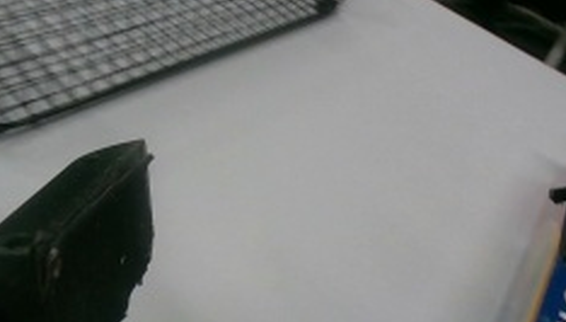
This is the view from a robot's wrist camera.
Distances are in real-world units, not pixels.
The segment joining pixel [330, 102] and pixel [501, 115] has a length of 14.4 cm.
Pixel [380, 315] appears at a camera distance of 26.1 cm.
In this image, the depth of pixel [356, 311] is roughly 26.0 cm.
